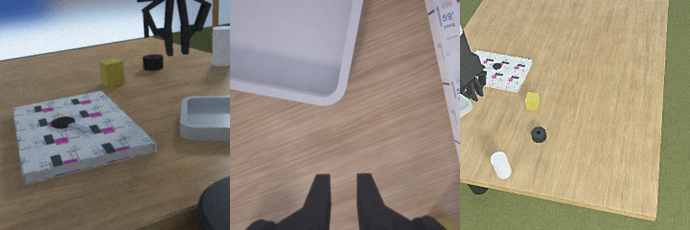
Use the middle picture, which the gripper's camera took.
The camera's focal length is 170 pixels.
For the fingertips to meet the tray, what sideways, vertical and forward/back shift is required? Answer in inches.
The move is 1.4 inches to the left, 3.0 inches up and 2.4 inches forward.
